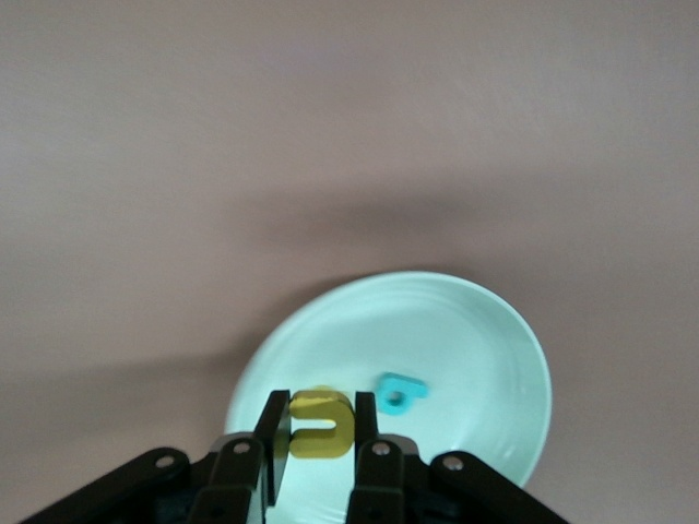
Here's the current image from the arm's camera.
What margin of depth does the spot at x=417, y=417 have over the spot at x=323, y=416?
12.7 cm.

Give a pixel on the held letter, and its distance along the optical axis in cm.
x=343, y=426, 14.9 cm

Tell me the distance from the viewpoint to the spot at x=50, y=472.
24.3 cm.

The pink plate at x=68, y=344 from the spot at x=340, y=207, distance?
I don't see any pink plate in this image.

